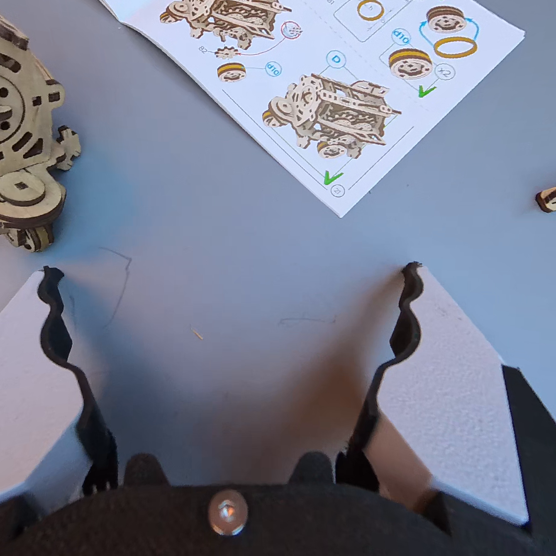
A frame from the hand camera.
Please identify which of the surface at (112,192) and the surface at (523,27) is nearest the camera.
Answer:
surface at (112,192)
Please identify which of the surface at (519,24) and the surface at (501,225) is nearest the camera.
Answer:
surface at (501,225)
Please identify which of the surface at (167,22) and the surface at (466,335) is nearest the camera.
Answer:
surface at (466,335)
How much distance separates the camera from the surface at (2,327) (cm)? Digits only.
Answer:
8.1
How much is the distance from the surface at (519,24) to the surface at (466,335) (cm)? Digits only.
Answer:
19.1
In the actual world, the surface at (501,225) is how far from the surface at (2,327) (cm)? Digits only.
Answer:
19.5
